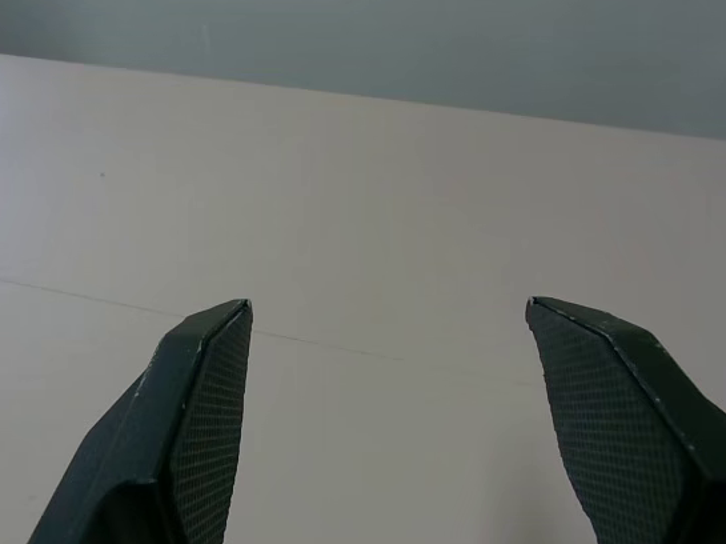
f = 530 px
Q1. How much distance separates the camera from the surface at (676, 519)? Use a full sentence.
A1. Measured from the camera, the surface at (676, 519) is 6.3 centimetres away.

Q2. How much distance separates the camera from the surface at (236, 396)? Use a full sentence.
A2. Measured from the camera, the surface at (236, 396) is 8.6 centimetres away.

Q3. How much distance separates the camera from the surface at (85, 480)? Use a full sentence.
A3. Measured from the camera, the surface at (85, 480) is 5.7 centimetres away.

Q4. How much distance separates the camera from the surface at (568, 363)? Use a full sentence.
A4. Measured from the camera, the surface at (568, 363) is 8.8 centimetres away.

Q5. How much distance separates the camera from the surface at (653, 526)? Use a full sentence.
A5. Measured from the camera, the surface at (653, 526) is 6.7 centimetres away.

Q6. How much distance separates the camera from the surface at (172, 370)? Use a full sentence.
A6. Measured from the camera, the surface at (172, 370) is 6.9 centimetres away.

